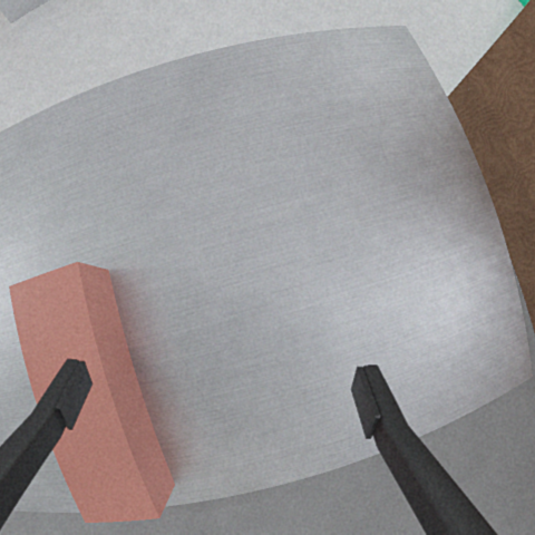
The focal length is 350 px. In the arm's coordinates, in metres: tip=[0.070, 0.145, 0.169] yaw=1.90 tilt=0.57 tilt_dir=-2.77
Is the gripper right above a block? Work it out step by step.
Block: at (115, 410)
Spot straight below the gripper: (237, 341)
Gap right in the image ~ -0.071 m
Gap up in the image ~ -0.040 m
Image right, in the arm's axes = (cos(yaw), sin(yaw)) = (cos(1.90), sin(1.90)) = (-0.323, 0.946)
Image up, in the arm's axes = (-sin(yaw), cos(yaw)) = (-0.946, -0.323)
Move = gap right * image right + gap up * image up = -0.071 * (-0.323, 0.946) + (-0.040) * (-0.946, -0.323) = (0.061, -0.054) m
Goal = tip + move = (0.070, 0.145) + (0.061, -0.054) = (0.131, 0.091) m
Distance to move = sqrt(0.061**2 + (-0.054)**2) = 0.081 m
Lined up (within 0.02 m)? 0.081 >= 0.02, so no
